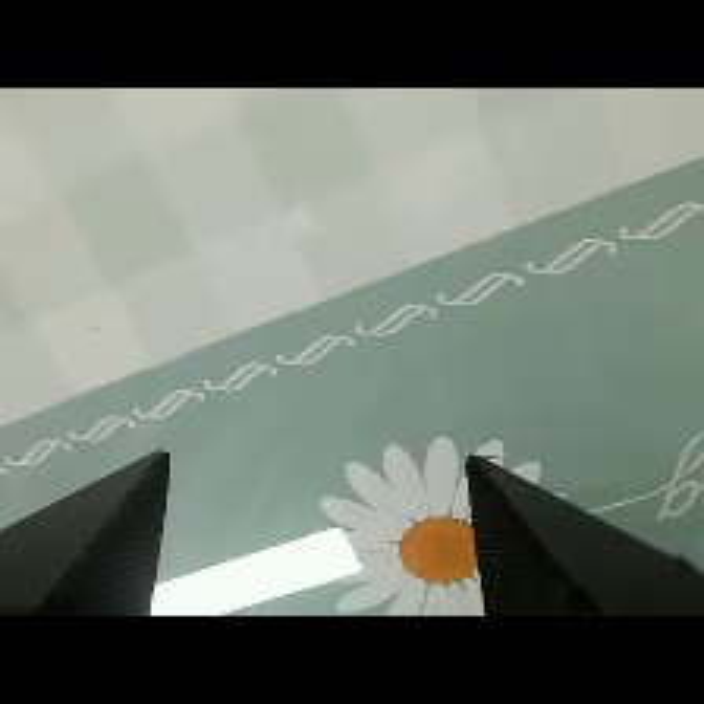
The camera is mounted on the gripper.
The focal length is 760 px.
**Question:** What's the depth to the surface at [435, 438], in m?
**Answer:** about 0.317 m

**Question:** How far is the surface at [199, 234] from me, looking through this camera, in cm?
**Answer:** about 29.0 cm

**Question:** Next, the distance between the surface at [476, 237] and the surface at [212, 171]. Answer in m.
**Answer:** about 0.101 m

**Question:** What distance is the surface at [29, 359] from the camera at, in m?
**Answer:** about 0.320 m

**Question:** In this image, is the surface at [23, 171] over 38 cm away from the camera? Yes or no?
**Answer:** no

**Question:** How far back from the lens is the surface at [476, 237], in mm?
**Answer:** about 281 mm

